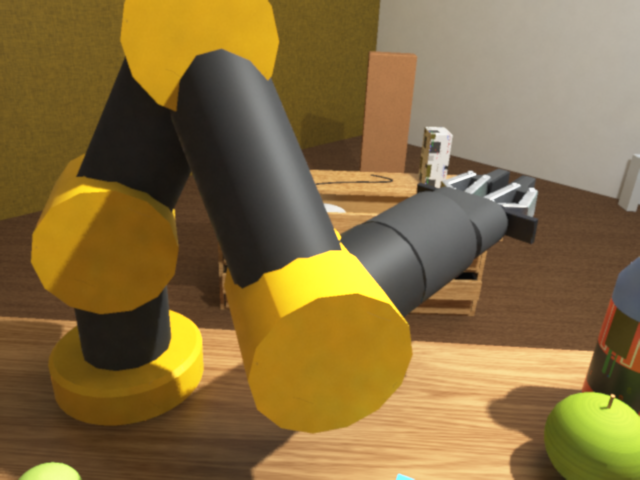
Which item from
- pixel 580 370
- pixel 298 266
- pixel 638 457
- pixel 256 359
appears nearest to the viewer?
pixel 256 359

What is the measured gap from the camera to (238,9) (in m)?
0.313

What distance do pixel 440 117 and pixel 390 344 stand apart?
346.3 cm

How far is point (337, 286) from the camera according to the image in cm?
27.2

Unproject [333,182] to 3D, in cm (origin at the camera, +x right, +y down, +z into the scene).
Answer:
(4.2, -17.7, 164.9)

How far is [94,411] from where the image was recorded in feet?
1.302

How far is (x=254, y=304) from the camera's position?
28.9 centimetres

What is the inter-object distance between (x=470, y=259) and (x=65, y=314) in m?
1.625

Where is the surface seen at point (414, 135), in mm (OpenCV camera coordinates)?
(660, -729, 3735)

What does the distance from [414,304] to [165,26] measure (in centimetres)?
22.6

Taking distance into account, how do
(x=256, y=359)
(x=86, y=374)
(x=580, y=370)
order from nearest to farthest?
1. (x=256, y=359)
2. (x=86, y=374)
3. (x=580, y=370)

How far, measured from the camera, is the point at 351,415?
0.303m

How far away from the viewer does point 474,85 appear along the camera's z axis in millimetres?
3324

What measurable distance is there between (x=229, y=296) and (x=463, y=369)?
25.4 cm

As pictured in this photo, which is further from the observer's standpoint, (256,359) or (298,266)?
(298,266)

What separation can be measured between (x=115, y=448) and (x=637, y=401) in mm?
384

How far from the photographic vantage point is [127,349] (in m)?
0.406

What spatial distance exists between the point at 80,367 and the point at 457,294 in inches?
56.08

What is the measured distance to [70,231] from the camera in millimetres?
341

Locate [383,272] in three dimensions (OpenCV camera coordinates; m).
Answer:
(0.038, 0.020, 0.323)

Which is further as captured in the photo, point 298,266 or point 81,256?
point 81,256

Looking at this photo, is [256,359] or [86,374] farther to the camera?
[86,374]

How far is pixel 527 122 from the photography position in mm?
3159
